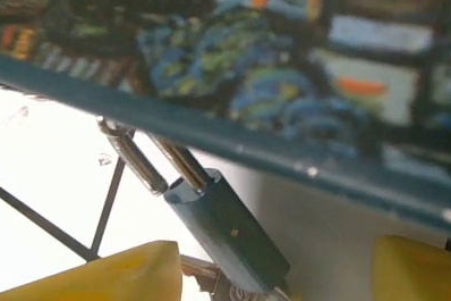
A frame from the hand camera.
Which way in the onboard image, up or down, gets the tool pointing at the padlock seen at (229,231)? Up in the wrist-cam view.
